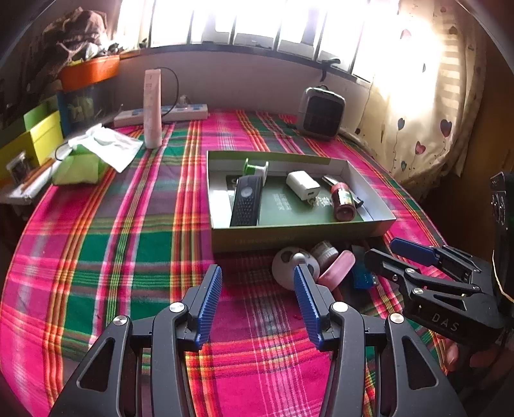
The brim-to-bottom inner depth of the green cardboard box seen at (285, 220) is 34 mm.
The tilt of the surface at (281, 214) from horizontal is 1 deg.
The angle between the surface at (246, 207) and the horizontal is 15 deg.
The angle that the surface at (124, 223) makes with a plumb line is 90 deg.
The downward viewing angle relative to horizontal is 42 deg.
